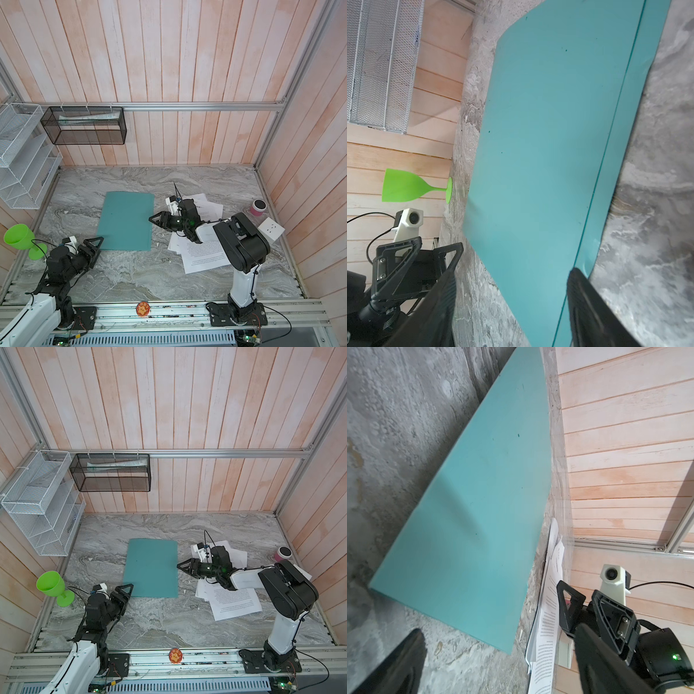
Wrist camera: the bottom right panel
I need to move sideways to line up with the files at pixel (548,617), and the move is 125 millimetres to the right.
From the viewpoint of this photo, the files at pixel (548,617) is 472 millimetres away.
